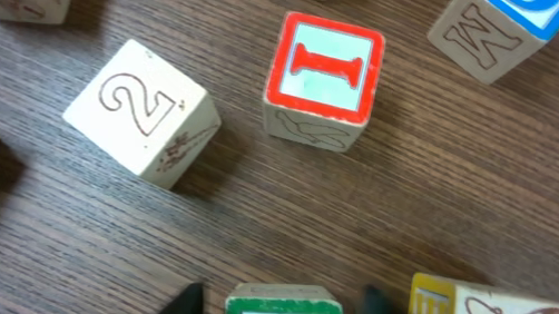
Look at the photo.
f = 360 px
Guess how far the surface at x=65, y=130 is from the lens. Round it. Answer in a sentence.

I'd say 13 centimeters.

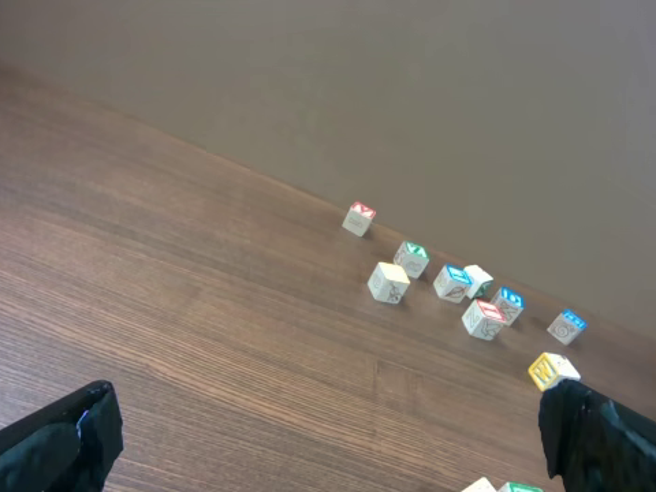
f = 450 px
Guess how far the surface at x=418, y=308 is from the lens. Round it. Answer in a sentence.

I'd say 49 centimeters.

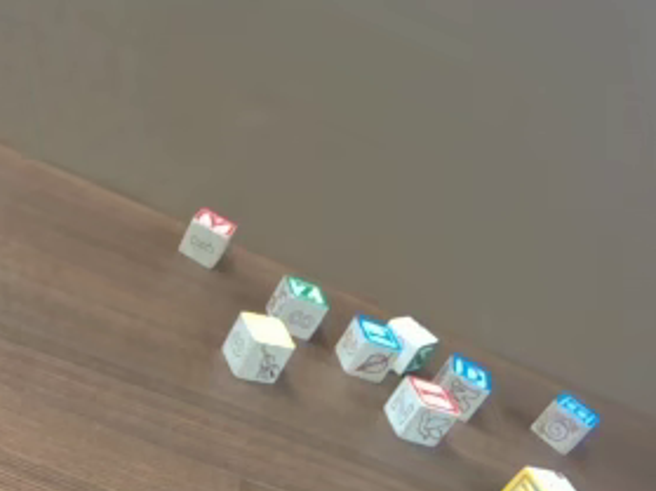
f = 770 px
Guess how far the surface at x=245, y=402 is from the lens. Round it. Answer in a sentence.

I'd say 44 centimeters.

